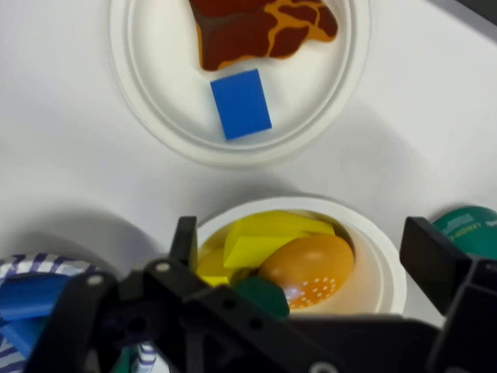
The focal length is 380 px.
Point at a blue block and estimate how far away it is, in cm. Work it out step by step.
Position in the image: (236, 88)
Edges: (233, 75), (250, 134)
Apparent size = sqrt((250 - 233)^2 + (134 - 75)^2) = 61 px
True size: about 3.9 cm
Depth = focal length * true size / apparent size = 380 * 3.9 / 61 = 24.3 cm
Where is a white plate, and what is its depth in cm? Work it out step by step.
Position in the image: (310, 81)
Edges: (119, 82), (356, 82)
Apparent size = 356 - 119 = 237 px
True size: about 15.3 cm
Depth = focal length * true size / apparent size = 380 * 15.3 / 237 = 24.5 cm
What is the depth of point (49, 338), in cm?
8.6
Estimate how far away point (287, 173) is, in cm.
27.7
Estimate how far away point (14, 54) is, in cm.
23.7
